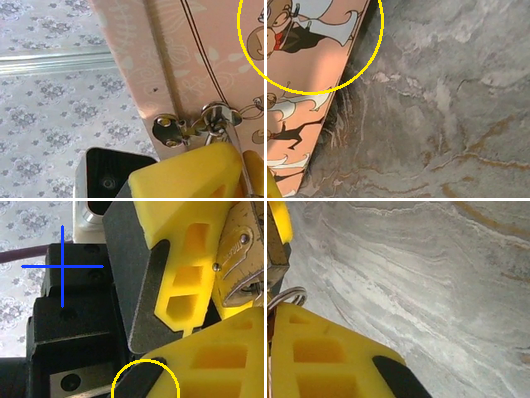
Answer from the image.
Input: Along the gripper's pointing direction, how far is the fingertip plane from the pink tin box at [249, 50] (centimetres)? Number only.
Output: 5.5
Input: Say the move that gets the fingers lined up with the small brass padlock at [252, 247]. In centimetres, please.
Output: left: 0.5, then up: 1.8
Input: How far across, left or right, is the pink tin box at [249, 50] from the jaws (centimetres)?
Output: left: 0.7
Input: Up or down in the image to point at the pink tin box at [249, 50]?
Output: up
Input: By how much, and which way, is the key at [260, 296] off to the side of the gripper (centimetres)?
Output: left: 0.3
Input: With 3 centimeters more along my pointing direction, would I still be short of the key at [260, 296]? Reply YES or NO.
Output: NO
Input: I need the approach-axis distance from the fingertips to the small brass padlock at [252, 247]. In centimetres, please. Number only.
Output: 1.1
